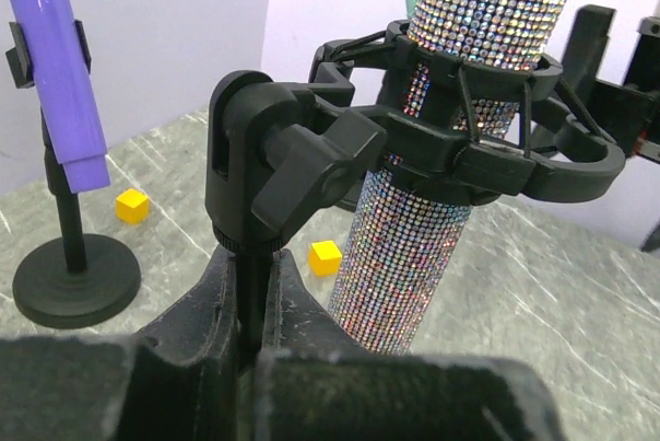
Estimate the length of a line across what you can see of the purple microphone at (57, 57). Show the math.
Actual size ≈ 3.0 cm
Edges: (33, 65), (82, 51)
Apparent size = √((82 - 33)² + (65 - 51)²) = 51 px
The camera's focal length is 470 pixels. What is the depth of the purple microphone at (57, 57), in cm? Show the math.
Depth = focal length × actual size / apparent size = 470 × 3.0 / 51 = 27.6 cm
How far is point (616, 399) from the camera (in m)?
0.423
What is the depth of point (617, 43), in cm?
58.3
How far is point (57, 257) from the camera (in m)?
0.439
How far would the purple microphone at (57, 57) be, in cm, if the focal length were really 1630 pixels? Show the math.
Depth = focal length × actual size / apparent size = 1630 × 3.0 / 51 = 95.9 cm
